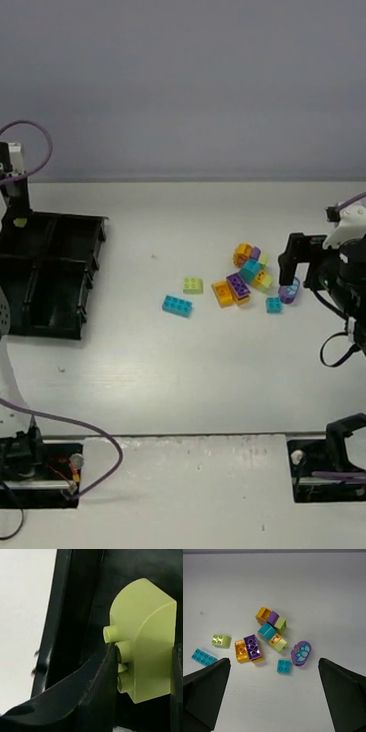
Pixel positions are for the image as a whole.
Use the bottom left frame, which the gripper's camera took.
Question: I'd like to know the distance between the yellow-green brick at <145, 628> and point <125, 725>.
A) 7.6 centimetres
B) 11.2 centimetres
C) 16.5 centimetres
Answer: B) 11.2 centimetres

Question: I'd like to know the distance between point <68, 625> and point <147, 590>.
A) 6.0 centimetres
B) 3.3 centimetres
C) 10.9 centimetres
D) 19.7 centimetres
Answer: C) 10.9 centimetres

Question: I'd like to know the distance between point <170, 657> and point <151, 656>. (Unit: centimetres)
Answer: 0.9 centimetres.

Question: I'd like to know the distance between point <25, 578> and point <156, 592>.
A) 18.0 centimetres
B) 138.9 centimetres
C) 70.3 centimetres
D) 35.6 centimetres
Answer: A) 18.0 centimetres

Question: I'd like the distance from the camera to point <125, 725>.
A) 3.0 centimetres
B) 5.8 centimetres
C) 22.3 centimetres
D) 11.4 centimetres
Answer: C) 22.3 centimetres

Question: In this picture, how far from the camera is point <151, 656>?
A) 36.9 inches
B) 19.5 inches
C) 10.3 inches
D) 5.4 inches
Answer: D) 5.4 inches

